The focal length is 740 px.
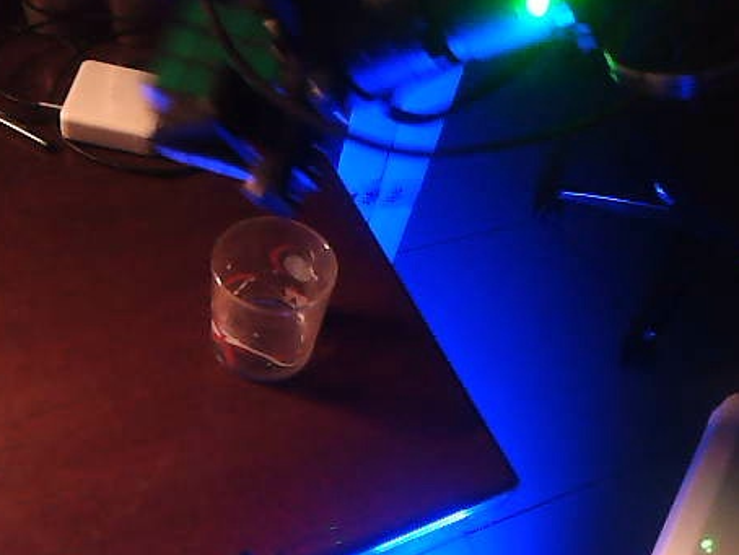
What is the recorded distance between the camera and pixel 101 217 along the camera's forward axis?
57.2 centimetres

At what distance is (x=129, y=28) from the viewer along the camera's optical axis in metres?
0.695

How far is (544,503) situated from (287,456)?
1.020 m

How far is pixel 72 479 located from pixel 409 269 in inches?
49.72

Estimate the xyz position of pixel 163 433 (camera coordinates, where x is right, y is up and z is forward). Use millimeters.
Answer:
(-134, -102, 476)

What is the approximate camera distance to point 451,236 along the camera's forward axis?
176.5 cm

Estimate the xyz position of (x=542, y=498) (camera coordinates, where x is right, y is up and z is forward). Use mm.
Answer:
(319, -409, 1390)

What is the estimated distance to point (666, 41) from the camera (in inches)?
9.80

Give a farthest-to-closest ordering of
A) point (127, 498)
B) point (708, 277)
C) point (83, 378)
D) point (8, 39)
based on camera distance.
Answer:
point (708, 277) > point (8, 39) > point (83, 378) > point (127, 498)

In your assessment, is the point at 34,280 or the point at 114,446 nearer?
the point at 114,446

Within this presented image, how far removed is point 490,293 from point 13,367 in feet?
4.271

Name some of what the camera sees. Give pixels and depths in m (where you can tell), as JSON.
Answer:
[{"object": "clear glass cup", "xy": [269, 295]}, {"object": "white adapter", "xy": [113, 106], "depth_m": 0.608}]

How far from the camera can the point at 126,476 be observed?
1.492 ft

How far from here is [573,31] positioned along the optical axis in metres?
0.258

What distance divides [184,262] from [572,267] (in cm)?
137.8

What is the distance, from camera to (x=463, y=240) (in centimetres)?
176.6

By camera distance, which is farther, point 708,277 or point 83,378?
point 708,277

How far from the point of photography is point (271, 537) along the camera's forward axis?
45.0 cm
